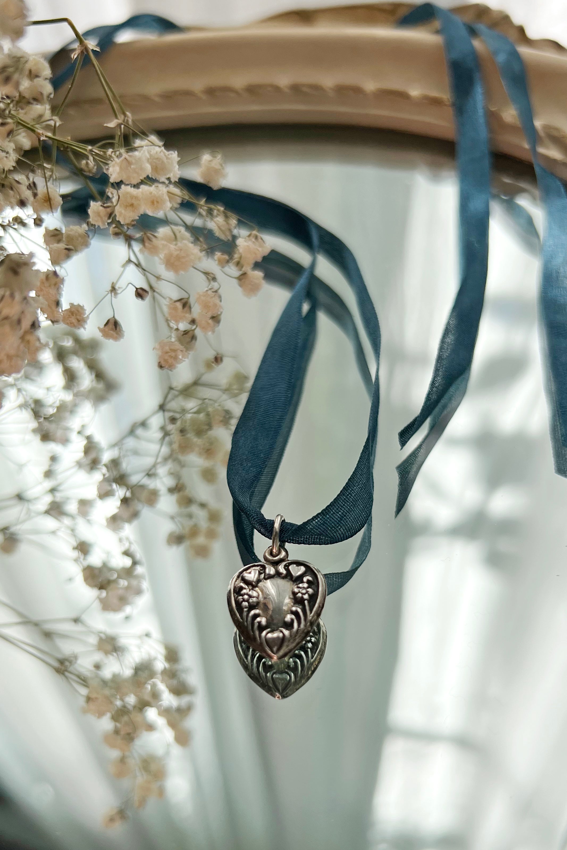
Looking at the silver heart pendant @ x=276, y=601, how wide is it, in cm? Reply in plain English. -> In reality, the silver heart pendant @ x=276, y=601 is 1.9 centimetres wide.
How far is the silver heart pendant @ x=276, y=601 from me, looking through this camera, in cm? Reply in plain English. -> The camera sees the silver heart pendant @ x=276, y=601 at a depth of 20.5 centimetres.
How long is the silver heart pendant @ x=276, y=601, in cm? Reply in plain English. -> At its longest, the silver heart pendant @ x=276, y=601 measures roughly 2.8 centimetres.
